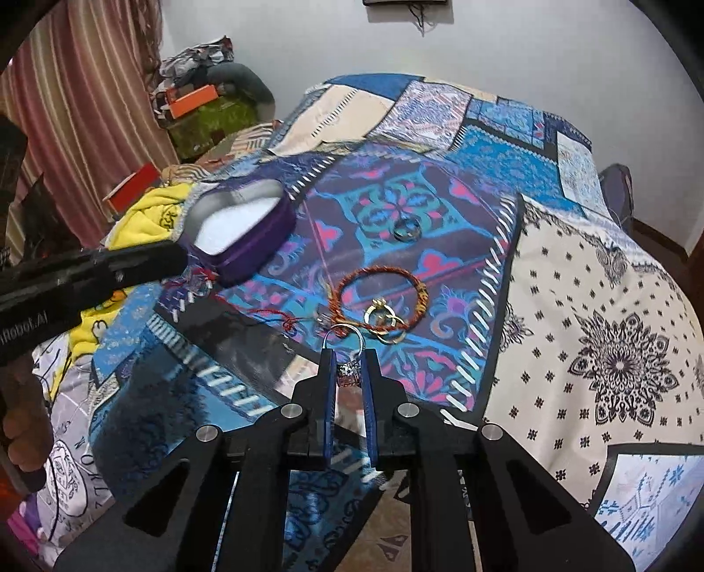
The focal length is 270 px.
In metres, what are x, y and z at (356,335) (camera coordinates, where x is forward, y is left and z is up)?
(0.168, -0.008, -0.027)

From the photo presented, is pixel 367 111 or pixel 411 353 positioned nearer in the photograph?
pixel 411 353

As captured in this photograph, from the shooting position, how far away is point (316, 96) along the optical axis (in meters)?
0.537

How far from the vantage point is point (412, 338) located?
6.33 inches

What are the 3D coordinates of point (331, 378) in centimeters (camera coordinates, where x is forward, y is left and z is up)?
(9.7, 0.4, -3.2)

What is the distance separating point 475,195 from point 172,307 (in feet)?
0.912

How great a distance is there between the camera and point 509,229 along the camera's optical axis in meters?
0.188

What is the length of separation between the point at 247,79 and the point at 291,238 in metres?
1.591

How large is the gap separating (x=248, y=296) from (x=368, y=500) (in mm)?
155

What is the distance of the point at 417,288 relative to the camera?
178mm

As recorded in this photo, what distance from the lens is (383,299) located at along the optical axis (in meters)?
0.179

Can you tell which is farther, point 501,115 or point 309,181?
point 501,115

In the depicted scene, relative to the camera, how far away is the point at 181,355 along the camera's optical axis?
0.159m

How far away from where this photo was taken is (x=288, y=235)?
0.740 ft

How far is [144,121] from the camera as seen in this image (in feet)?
3.708

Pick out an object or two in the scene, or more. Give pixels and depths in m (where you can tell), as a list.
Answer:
- dark band ring [406,230]
- stone [350,374]: 0.151 m
- orange braided bracelet [381,299]

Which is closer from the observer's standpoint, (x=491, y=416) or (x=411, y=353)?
(x=491, y=416)

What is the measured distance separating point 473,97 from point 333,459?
76.3 centimetres
